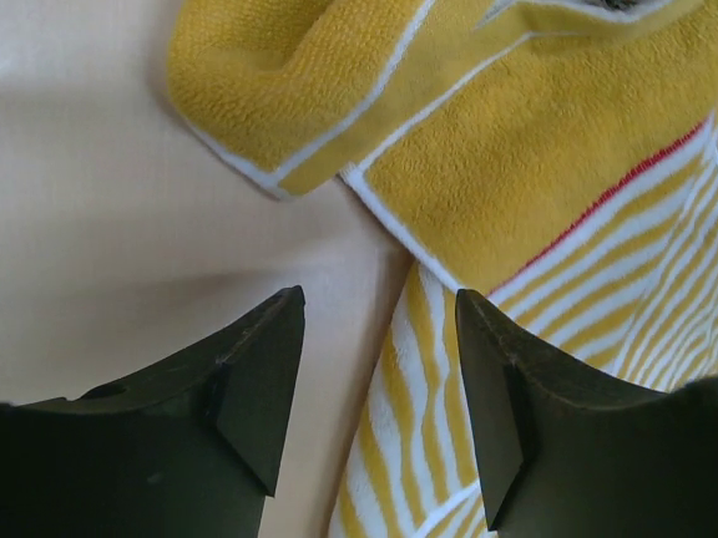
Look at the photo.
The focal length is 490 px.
the towel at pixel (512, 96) offset from the gripper tips along pointing direction:
2.6 inches
the towel lateral position vs fingertips:
1.8 inches to the right
